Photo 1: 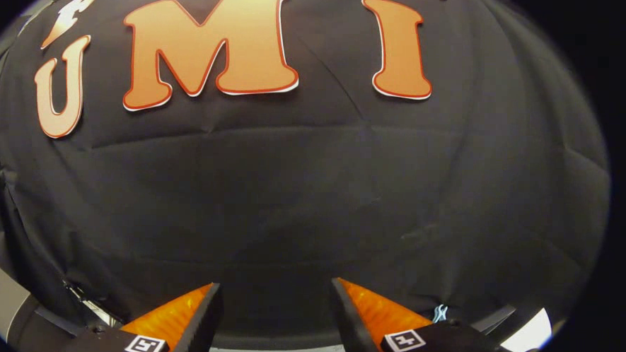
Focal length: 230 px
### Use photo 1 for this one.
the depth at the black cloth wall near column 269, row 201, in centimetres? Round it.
50

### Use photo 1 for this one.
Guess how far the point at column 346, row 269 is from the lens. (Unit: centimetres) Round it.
61

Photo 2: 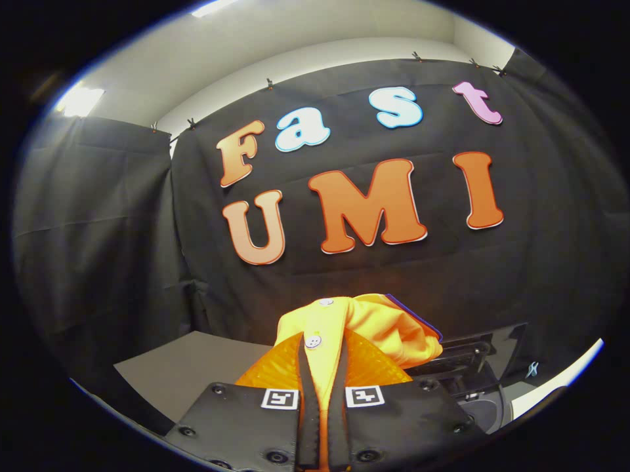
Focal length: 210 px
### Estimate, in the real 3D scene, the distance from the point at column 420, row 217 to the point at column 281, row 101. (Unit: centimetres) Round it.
89

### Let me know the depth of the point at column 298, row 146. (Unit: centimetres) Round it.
80

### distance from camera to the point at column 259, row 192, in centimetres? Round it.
85

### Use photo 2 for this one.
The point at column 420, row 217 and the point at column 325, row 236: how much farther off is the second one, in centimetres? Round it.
11

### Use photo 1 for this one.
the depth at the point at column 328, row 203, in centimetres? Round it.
52

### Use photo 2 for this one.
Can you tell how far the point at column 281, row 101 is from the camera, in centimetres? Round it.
82

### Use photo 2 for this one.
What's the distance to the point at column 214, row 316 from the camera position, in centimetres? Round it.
95

